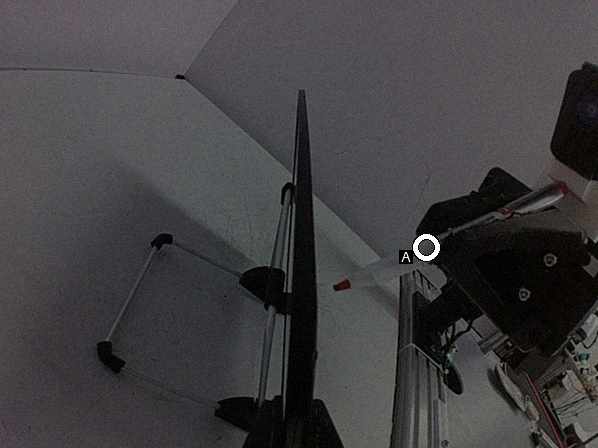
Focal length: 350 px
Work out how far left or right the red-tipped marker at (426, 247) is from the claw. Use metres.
0.048 m right.
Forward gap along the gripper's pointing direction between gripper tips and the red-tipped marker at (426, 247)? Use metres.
0.046 m.
